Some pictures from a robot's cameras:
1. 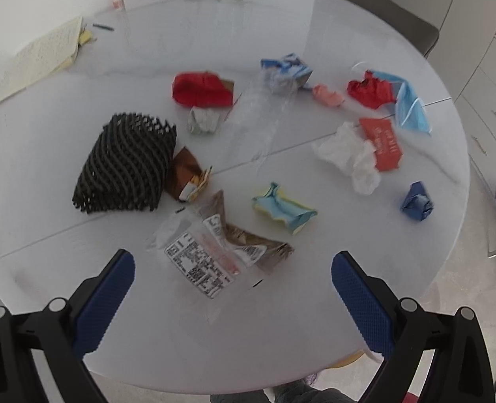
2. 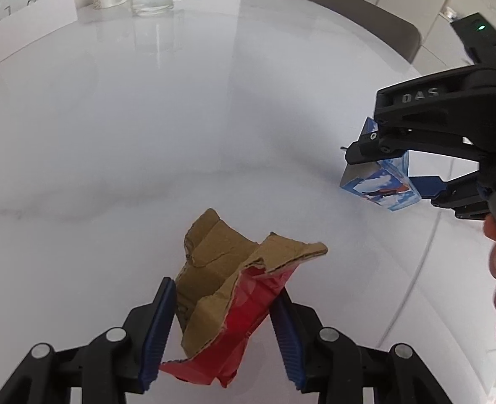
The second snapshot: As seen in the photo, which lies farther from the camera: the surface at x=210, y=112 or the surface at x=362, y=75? the surface at x=362, y=75
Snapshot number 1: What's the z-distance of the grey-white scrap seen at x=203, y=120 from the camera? about 28.1cm
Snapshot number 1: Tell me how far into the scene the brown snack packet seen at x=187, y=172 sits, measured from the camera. about 24.7cm
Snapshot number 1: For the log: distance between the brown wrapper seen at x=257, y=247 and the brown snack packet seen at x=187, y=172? about 10.7cm
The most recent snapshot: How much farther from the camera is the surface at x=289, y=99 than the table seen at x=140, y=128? about 6.0cm
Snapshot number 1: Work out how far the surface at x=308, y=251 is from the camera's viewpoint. about 24.1cm
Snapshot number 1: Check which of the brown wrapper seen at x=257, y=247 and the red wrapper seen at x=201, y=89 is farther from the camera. the red wrapper
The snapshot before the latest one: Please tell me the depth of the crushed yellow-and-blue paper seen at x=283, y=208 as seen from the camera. about 23.6cm
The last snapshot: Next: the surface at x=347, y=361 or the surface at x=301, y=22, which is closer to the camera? the surface at x=347, y=361
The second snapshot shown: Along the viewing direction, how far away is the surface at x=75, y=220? about 16.2cm
